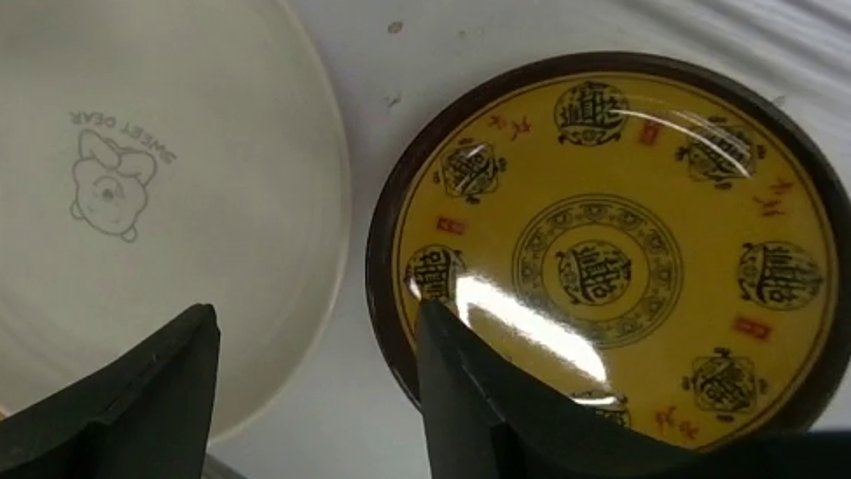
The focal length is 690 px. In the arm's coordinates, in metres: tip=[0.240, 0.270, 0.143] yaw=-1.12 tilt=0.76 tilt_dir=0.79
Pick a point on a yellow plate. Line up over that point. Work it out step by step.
Yellow plate: pixel (619, 214)
Where the gripper would land: (414, 235)
Gap right in the image ≈ 0.068 m
Gap up in the image ≈ 0.009 m
Image right, in the arm's axes = (cos(yaw), sin(yaw)) = (cos(-1.12), sin(-1.12)) = (0.436, -0.900)
Image up, in the arm's axes = (-sin(yaw), cos(yaw)) = (0.900, 0.436)
Move = gap right × image right + gap up × image up = 0.068 × (0.436, -0.900) + 0.009 × (0.900, 0.436) = (0.038, -0.057) m
Goal = tip + move = (0.240, 0.270) + (0.038, -0.057) = (0.278, 0.213) m
Length of the move = √(0.038² + (-0.057)²) = 0.069 m
Lined up before moving (within 0.02 m)? 0.069 ≥ 0.02, so no
